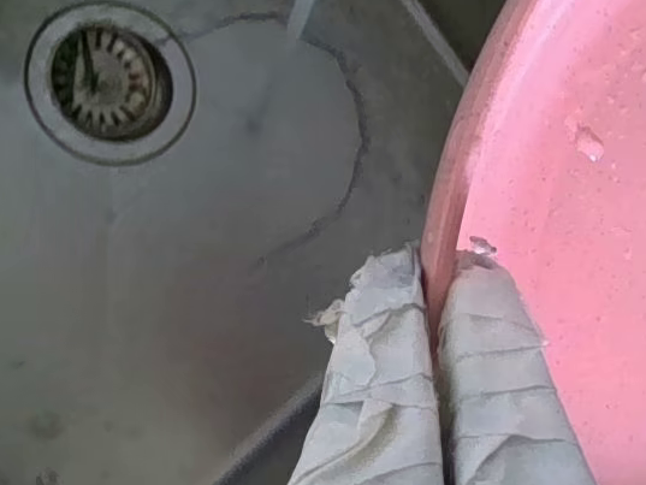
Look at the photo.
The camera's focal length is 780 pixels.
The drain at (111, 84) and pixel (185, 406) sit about 24 centimetres from each other.
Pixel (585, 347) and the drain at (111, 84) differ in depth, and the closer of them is pixel (585, 347).
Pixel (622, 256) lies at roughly 17 centimetres from the camera.
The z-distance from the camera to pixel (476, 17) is 60 centimetres.
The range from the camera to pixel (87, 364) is 55 centimetres.
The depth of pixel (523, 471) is 9 centimetres.
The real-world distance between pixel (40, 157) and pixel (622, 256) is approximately 48 centimetres.
